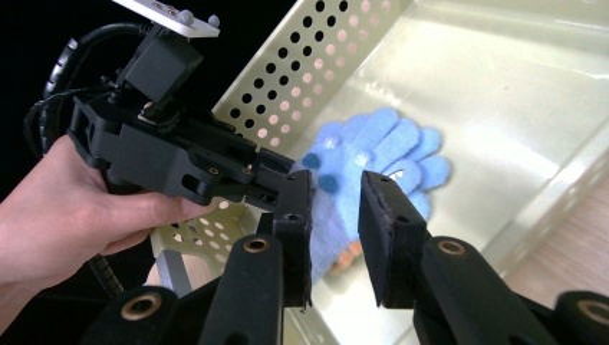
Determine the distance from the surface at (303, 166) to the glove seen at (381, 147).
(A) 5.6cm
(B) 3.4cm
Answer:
A
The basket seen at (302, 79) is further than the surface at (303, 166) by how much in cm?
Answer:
3.4cm
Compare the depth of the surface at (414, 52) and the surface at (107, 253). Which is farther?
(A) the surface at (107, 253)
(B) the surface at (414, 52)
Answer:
B
